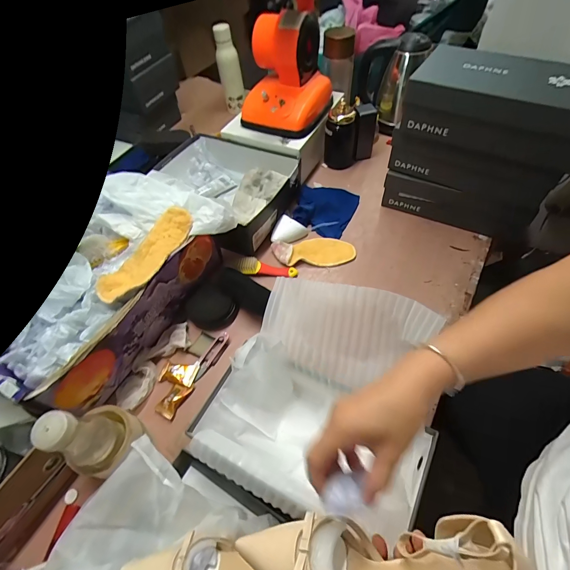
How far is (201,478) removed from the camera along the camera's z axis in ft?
1.604

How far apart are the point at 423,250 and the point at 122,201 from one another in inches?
23.59

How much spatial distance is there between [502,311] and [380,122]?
0.801m

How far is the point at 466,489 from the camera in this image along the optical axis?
0.517 metres

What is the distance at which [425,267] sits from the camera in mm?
679

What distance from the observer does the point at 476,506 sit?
1.646 ft

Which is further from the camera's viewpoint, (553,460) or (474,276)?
(474,276)

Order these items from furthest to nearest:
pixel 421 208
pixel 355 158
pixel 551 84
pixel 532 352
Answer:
pixel 355 158 > pixel 421 208 > pixel 551 84 > pixel 532 352

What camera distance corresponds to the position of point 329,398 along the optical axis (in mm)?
527

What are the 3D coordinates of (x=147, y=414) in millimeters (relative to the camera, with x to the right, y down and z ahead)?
(-227, 213, 544)

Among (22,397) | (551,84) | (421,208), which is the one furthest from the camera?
(421,208)

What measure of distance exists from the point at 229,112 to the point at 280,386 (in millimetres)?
930

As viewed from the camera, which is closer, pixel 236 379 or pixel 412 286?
pixel 236 379

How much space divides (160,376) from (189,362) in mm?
55

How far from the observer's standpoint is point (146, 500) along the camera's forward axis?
43.0cm

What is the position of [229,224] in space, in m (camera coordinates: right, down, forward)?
(-0.100, -0.109, 0.592)

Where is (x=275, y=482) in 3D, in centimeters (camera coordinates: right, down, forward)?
(-1.2, 23.9, 39.9)

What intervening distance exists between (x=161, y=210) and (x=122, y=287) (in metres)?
0.157

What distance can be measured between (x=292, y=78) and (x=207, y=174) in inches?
12.01

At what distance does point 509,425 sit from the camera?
0.543m

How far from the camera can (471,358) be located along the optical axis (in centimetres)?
29.6

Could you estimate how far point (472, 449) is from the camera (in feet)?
1.781
